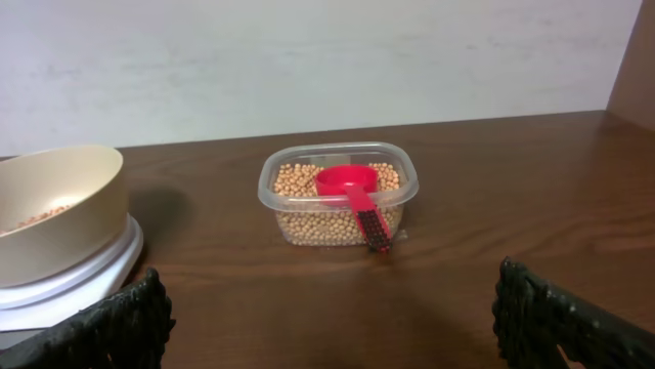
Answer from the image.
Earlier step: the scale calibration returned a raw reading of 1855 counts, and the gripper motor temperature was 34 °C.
In this picture, how far from the camera is the tub at pixel 268,198? No need to be exact. Tell me briefly.
Answer:
The tub at pixel 268,198 sits about 31 cm away.
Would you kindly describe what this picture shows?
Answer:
A clear plastic container of small tan pellets with a red scoop sits on a dark wooden surface, with a cream bowl on a white base at the left and black gripper fingers at the lower edges.
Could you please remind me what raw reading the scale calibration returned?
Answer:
The scale calibration returned a raw reading of 1855 counts.
Can you tell if point 26,171 is closer to the camera than point 480,169?
Answer:
yes
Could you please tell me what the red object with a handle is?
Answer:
A scoop or measuring cup
Tell me how far into the scene point 291,352 sits, measured from the camera. No need to be exact. Tell me briefly.
Answer:
That's 26 cm.
